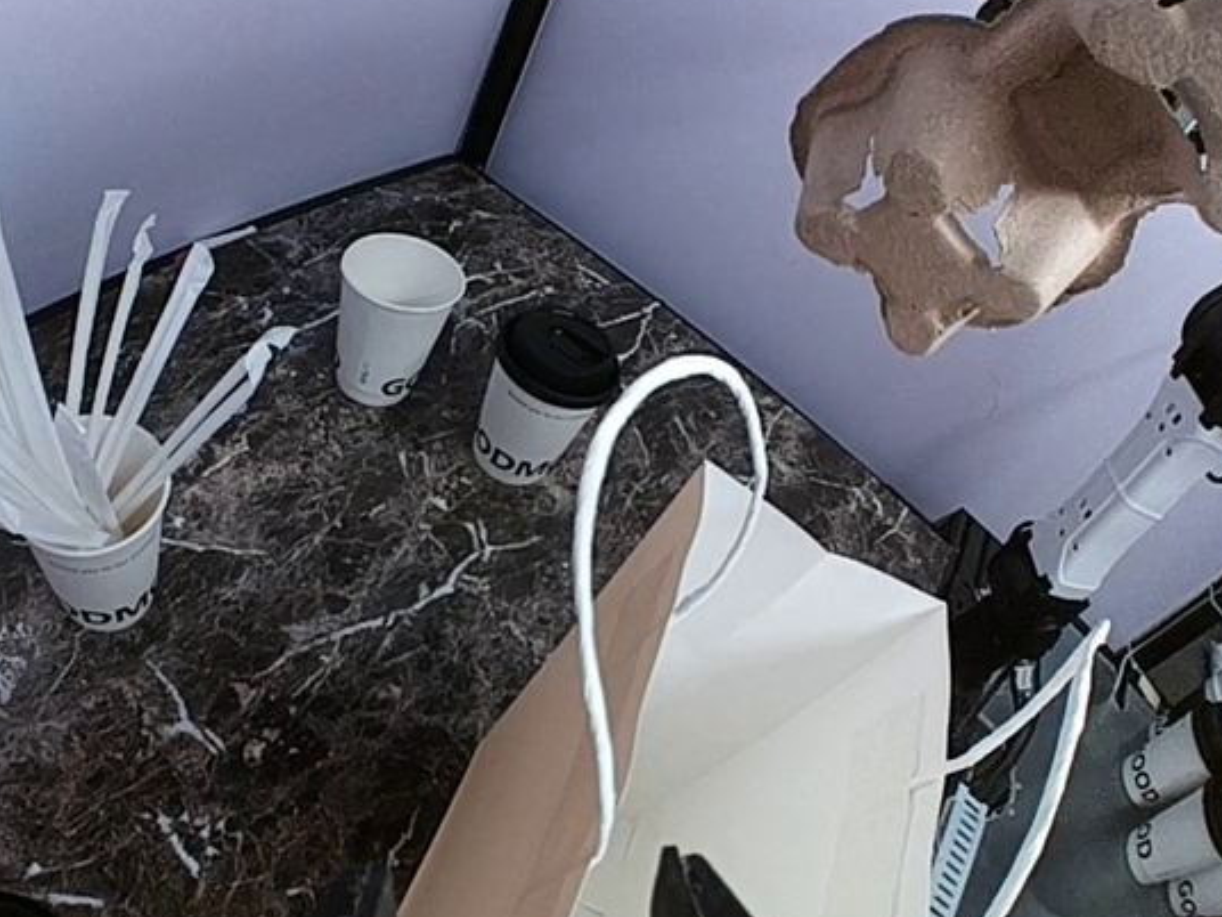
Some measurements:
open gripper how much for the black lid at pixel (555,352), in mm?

It measures about 80 mm.

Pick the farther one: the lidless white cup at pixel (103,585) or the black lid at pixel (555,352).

It would be the black lid.

